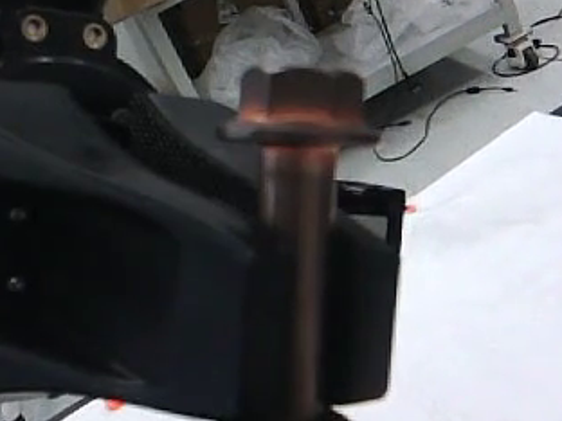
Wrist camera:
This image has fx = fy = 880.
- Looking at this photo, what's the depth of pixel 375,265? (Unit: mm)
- 106 millimeters.
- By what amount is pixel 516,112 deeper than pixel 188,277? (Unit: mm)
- 2016 millimeters.
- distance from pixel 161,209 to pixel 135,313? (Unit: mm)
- 17 millimeters.
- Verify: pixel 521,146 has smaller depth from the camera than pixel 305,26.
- Yes.
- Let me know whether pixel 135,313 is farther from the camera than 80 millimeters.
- Yes.
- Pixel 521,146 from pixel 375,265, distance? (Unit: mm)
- 694 millimeters.
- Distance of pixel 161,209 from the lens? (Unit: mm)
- 116 millimeters.
